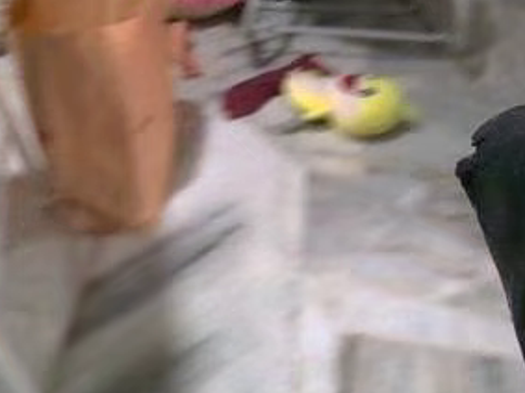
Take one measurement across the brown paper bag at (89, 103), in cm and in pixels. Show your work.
True span ≈ 22.3 cm
Edges: (31, 109), (173, 96)
Span in the image = √((173 - 31)² + (109 - 96)²) = 143 px
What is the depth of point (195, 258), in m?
1.112
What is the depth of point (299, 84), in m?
1.417
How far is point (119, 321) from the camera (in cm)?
101.6
